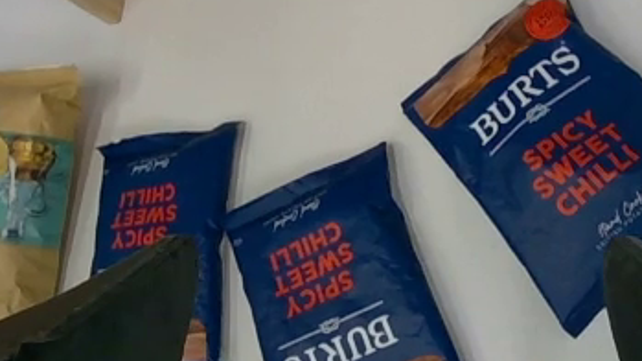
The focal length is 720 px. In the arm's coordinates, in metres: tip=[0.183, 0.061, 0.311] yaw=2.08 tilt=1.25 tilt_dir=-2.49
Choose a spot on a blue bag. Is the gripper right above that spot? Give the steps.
Blue bag: at (166, 181)
Going straight down, the gripper lands at: (613, 357)
Offset right in the picture ~ -0.311 m
Offset up in the picture ~ 0.140 m
Picture right, in the arm's axes = (cos(yaw), sin(yaw)) = (cos(2.08), sin(2.08)) = (-0.487, 0.873)
Picture up, in the arm's axes = (-sin(yaw), cos(yaw)) = (-0.873, -0.487)
Move = offset right * picture right + offset up * picture up = -0.311 * (-0.487, 0.873) + 0.140 * (-0.873, -0.487) = (0.029, -0.340) m
Goal = tip + move = (0.183, 0.061) + (0.029, -0.340) = (0.212, -0.279) m
Distance to move = sqrt(0.029**2 + (-0.340)**2) = 0.341 m
Lined up (within 0.02 m)? 0.341 >= 0.02, so no
